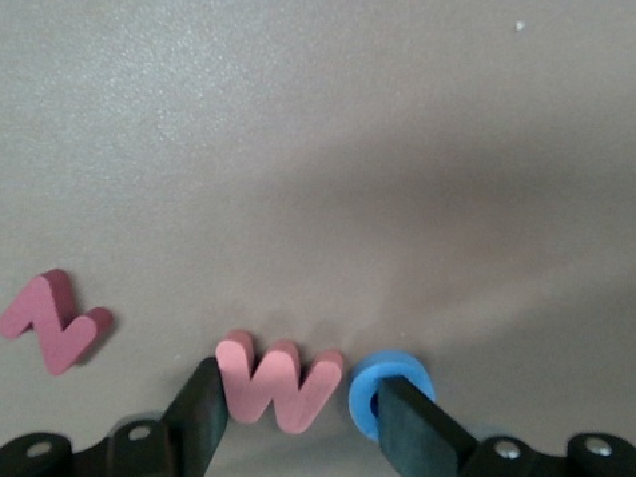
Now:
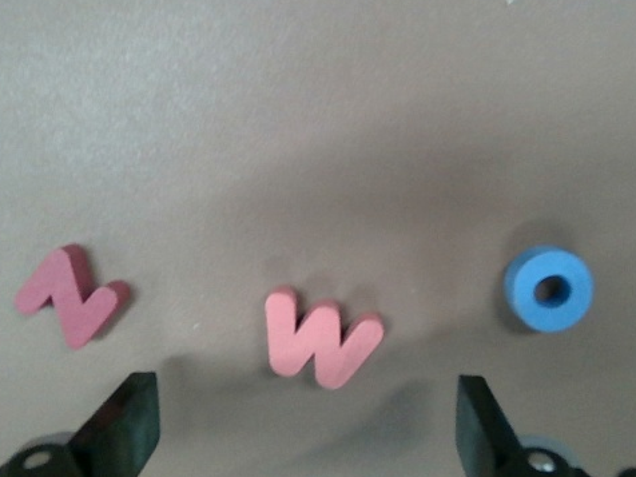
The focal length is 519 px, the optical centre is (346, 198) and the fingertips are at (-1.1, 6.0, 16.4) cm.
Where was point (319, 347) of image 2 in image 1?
[277, 391]
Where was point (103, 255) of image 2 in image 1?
[86, 281]
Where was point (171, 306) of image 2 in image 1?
[153, 336]
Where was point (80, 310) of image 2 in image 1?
[60, 337]
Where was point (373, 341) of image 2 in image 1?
[332, 382]
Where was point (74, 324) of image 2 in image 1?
[54, 350]
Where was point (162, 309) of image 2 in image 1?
[143, 338]
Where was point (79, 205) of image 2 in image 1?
[64, 229]
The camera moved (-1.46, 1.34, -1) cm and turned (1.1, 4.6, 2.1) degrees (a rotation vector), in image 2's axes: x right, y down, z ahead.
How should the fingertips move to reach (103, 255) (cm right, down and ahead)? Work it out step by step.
Match in image 1: (86, 281)
Lens distortion: small
Corrected for the turn = (86, 281) rotated by (-1.1, -4.6, -2.1) degrees = (34, 306)
Disparity in x = 34 - 103 = -69 px
Pixels from centre = 34 - 346 = -312 px
Depth = (focal length · move right - pixels from centre · move ahead) / disparity = (519 · (-1.46) - (-312) · (-1)) / (-69) = (-757.74 - 312) / (-69) = -1069.74 / (-69) = 15.5 cm
Right of the camera = (x - centre x) · depth / focal length = (103 - 346) · 15.5 / 519 = -7.3 cm
Down from the camera = (y - centre y) · depth / focal length = (255 - 198) · 15.5 / 519 = 1.7 cm
Offset = (right, down, depth) - fingertips = (-7.3, 1.7, 15.5) - (-1.1, 6.0, 16.4) = (-6.2, -4.3, -0.9) cm
Between the fingers? no
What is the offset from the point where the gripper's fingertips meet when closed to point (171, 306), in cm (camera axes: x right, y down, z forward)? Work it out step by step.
Match in image 1: (153, 336)
Lens distortion: small
Corrected for the turn = (153, 336) rotated by (-1.1, -4.6, -2.1) degrees = (108, 360)
Disparity in x = 108 - 171 = -63 px
Pixels from centre = 108 - 346 = -238 px
Depth = (focal length · move right - pixels from centre · move ahead) / disparity = (519 · (-1.46) - (-238) · (-1)) / (-63) = (-757.74 - 238) / (-63) = -995.74 / (-63) = 15.8 cm
Right of the camera = (x - centre x) · depth / focal length = (171 - 346) · 15.8 / 519 = -5.3 cm
Down from the camera = (y - centre y) · depth / focal length = (306 - 198) · 15.8 / 519 = 3.3 cm
Offset = (right, down, depth) - fingertips = (-5.3, 3.3, 15.8) - (-1.1, 6.0, 16.4) = (-4.2, -2.7, -0.6) cm
Between the fingers? no
